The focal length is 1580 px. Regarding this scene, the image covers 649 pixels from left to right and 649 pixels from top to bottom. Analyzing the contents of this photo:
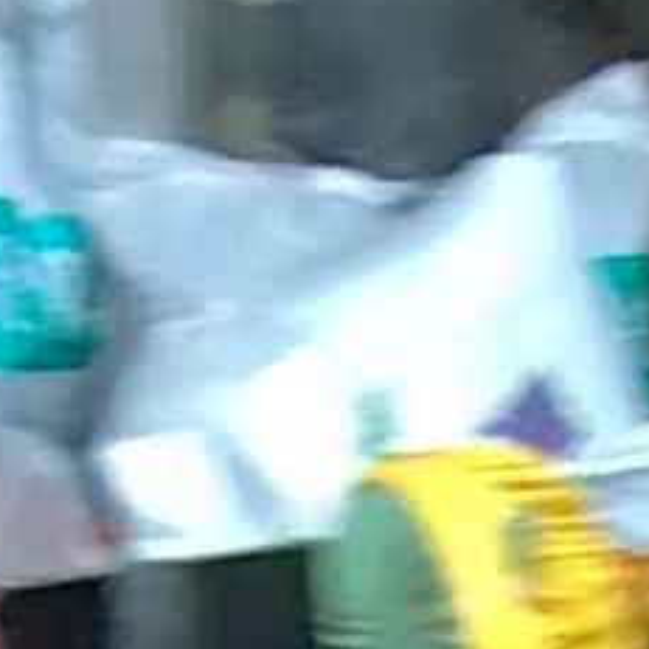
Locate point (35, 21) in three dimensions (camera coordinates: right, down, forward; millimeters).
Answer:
(-221, -230, 1227)

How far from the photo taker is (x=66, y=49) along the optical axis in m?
1.219

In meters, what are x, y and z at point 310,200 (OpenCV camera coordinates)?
(-0.009, -0.082, 1.066)

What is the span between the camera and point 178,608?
1.505 ft

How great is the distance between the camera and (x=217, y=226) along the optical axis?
1.073 metres

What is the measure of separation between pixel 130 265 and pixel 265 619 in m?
0.643

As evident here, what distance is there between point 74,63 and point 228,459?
2.203 ft

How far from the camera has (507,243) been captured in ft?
3.047

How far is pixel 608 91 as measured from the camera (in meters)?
1.135

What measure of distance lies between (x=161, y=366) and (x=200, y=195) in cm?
33.8

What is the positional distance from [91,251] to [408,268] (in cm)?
28.9

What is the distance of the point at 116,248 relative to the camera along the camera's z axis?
1.101 metres

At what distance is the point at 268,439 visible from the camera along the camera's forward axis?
84.5 centimetres

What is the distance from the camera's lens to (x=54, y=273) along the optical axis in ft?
3.638

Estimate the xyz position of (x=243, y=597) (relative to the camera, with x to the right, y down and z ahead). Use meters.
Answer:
(-0.024, 0.080, 0.459)

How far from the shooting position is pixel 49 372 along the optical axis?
1.085m
